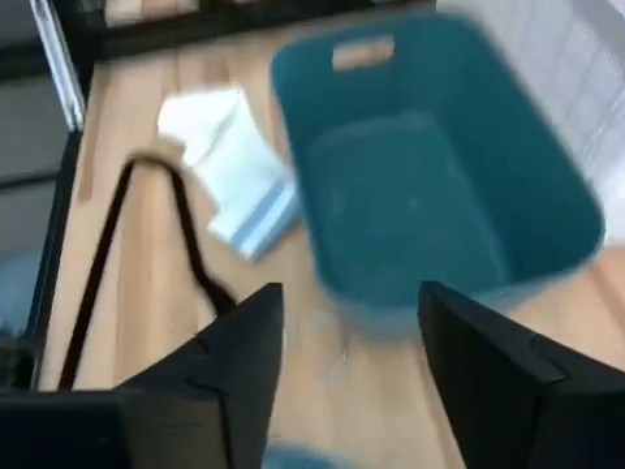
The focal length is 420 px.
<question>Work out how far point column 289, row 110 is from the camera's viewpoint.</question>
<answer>15.8 inches or so.</answer>
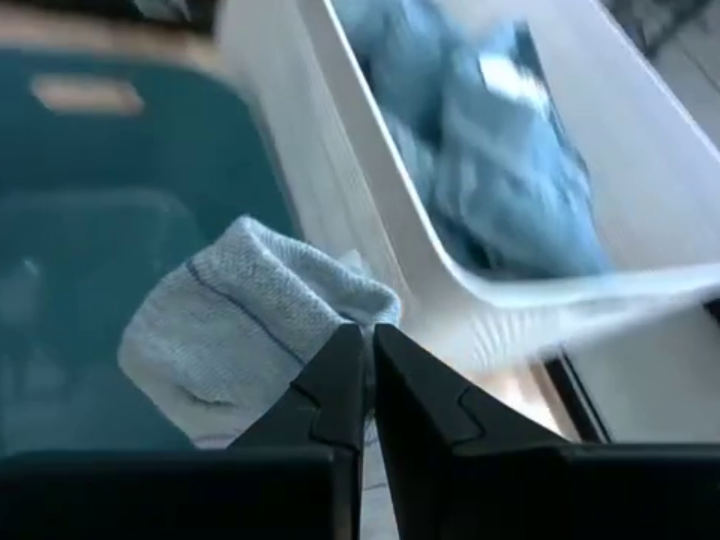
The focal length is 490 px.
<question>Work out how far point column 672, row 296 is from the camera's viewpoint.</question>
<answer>10.0 inches or so.</answer>
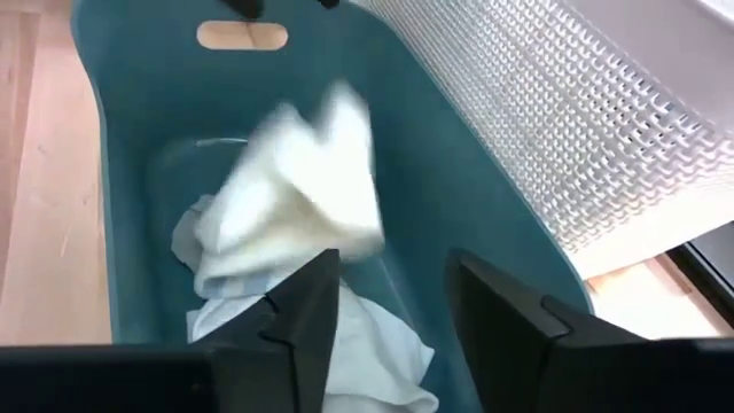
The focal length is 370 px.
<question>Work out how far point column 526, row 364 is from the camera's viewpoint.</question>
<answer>2.6 inches or so.</answer>
